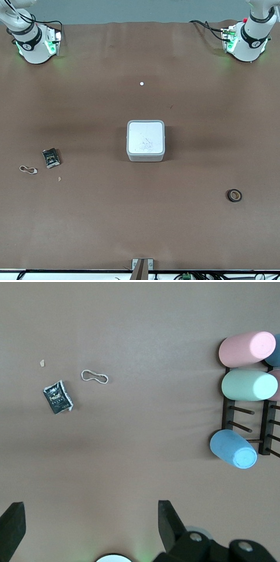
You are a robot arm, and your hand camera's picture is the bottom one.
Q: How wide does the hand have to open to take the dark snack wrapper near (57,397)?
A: 0.054 m
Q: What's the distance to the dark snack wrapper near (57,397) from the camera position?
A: 0.575 m
